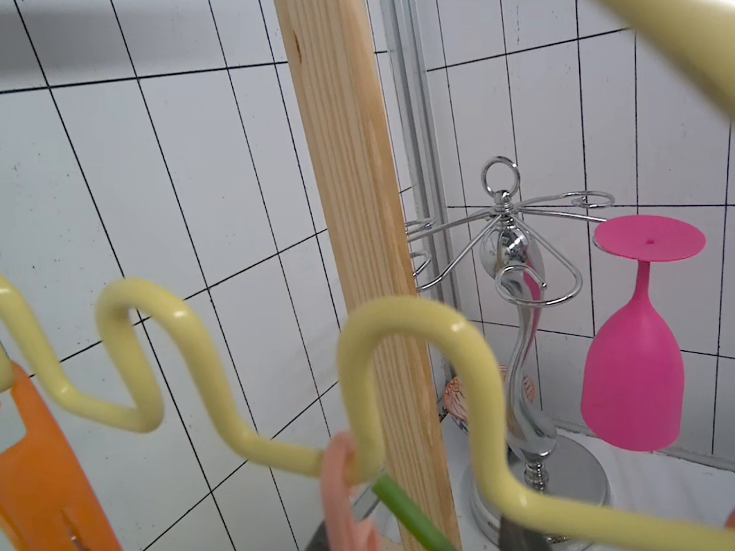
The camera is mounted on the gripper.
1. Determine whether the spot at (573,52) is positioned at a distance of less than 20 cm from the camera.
No.
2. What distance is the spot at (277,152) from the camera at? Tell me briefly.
In camera coordinates, the spot at (277,152) has a depth of 45.4 cm.
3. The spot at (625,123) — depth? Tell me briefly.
Looking through the camera, the spot at (625,123) is about 44.6 cm away.
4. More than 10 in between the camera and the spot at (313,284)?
Yes.
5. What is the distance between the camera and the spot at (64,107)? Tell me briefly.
The spot at (64,107) is at a depth of 32.6 cm.
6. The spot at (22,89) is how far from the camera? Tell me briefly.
Looking through the camera, the spot at (22,89) is about 30.9 cm away.
